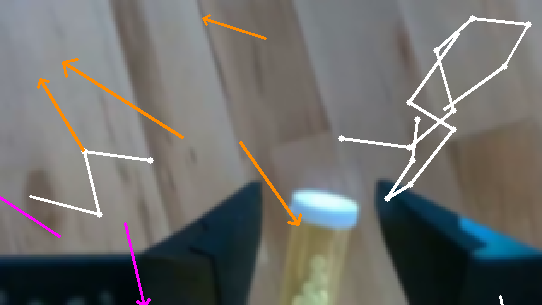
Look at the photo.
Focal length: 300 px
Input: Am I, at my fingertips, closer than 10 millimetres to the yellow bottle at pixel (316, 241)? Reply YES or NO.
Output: NO
